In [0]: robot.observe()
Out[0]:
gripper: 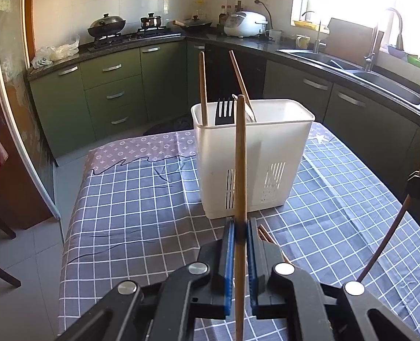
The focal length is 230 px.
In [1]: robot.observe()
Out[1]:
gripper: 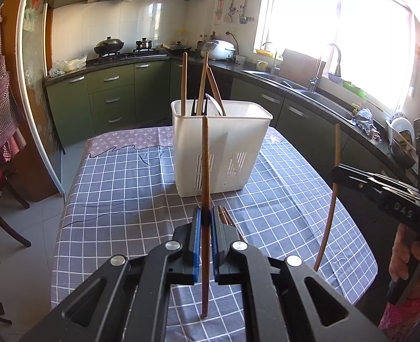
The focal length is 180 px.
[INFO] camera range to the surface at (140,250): 222 millimeters.
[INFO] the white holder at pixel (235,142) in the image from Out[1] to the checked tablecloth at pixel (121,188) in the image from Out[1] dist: 225 millimeters.
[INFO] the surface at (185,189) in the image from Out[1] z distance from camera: 293 millimeters.
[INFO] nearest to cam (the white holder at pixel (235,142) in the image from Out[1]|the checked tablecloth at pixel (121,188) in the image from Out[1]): The white holder.
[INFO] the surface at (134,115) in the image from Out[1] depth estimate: 1657 millimeters.
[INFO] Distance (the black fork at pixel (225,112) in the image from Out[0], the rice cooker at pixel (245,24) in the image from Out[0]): 1490 millimeters.
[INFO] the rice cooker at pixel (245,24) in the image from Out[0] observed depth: 1375 millimeters.
